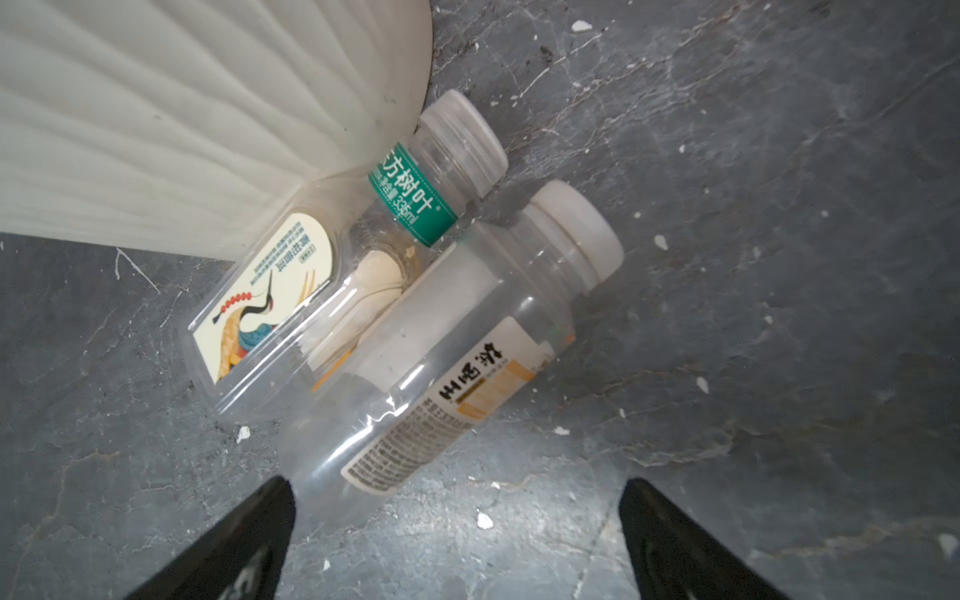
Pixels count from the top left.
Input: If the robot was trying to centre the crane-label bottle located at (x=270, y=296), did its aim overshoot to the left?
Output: no
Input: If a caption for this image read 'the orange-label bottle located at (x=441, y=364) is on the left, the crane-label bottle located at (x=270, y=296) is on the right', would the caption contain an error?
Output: yes
